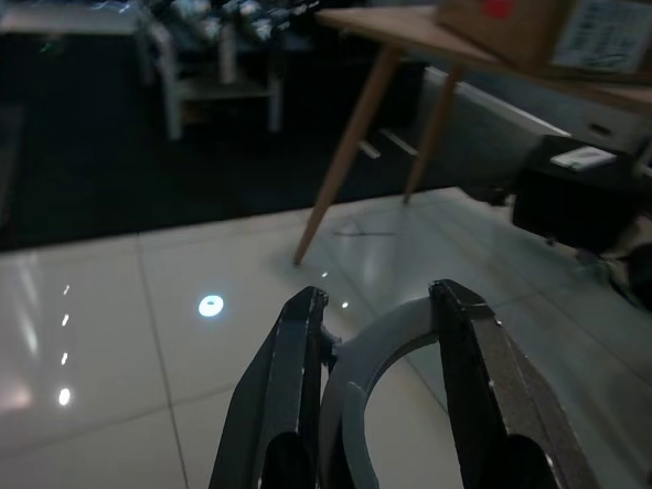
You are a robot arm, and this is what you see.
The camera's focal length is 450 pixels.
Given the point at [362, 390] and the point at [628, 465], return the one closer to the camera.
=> The point at [362, 390].
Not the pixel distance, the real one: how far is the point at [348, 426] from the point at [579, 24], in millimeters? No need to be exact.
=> 787 millimetres.
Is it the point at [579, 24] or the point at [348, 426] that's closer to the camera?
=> The point at [348, 426].
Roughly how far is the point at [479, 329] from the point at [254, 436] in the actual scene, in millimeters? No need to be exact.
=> 42 millimetres.
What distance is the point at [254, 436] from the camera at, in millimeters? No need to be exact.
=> 66 millimetres.
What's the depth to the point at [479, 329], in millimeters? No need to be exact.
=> 80 millimetres.
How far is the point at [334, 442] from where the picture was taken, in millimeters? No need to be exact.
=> 81 millimetres.
